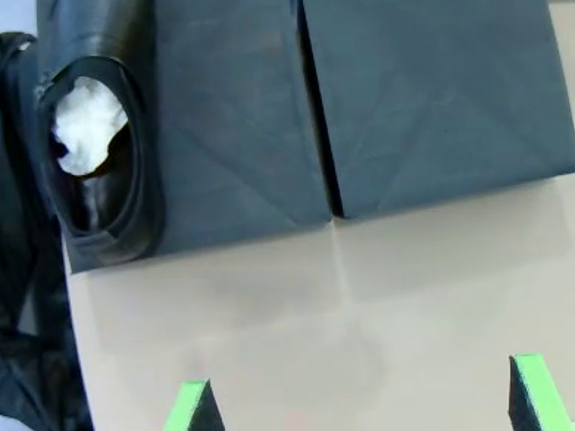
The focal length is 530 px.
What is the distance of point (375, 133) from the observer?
0.408 meters

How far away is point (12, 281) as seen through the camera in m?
0.817

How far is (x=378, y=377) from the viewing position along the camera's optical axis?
442 millimetres

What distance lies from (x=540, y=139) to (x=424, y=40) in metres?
0.128

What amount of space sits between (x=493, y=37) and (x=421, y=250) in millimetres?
197

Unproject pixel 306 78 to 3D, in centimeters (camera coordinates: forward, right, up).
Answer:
(41.4, 1.4, 10.8)

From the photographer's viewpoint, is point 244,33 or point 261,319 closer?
point 244,33

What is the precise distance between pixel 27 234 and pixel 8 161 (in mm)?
132

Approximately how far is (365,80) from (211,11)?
13.6 cm

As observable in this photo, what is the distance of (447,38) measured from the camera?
405 millimetres

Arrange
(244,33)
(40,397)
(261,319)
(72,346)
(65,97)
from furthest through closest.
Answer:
(72,346)
(40,397)
(261,319)
(244,33)
(65,97)

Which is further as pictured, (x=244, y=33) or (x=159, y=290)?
(x=159, y=290)

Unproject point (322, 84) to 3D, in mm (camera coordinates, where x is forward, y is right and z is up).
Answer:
(406, 26, 102)

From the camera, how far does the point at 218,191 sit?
1.340 ft

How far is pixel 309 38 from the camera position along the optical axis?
1.352 ft

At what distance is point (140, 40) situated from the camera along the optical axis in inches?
14.10

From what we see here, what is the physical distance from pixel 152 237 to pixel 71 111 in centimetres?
10.9

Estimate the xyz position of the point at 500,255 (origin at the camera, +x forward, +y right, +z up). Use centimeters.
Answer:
(45.9, 19.4, -3.6)

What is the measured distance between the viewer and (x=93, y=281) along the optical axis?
1.534ft

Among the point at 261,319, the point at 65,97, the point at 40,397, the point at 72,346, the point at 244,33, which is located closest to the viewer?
the point at 65,97

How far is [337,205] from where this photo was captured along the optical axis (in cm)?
43.2

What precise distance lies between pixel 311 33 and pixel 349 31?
3.0cm

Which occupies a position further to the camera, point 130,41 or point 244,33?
point 244,33
